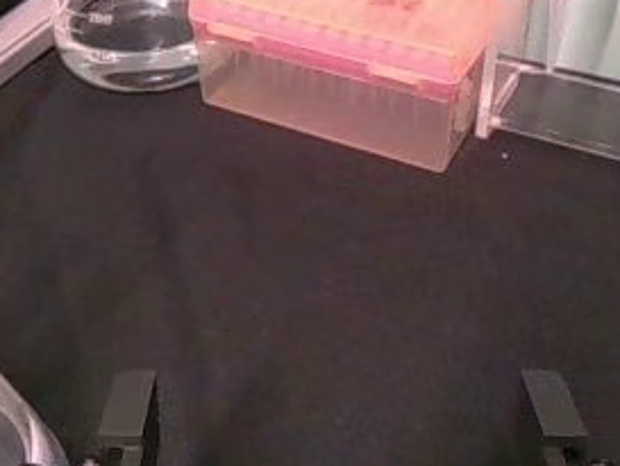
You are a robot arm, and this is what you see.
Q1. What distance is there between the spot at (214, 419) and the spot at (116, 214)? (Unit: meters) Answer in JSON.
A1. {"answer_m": 0.099}

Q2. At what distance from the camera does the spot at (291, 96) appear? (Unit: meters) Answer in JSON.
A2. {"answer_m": 0.360}

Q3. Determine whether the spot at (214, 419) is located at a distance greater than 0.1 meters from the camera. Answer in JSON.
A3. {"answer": true}

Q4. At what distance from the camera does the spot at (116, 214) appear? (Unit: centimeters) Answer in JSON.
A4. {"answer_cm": 33.0}

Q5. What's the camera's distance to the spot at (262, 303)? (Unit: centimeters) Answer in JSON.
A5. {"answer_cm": 29.7}

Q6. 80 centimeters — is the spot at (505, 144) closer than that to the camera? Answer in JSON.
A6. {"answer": true}

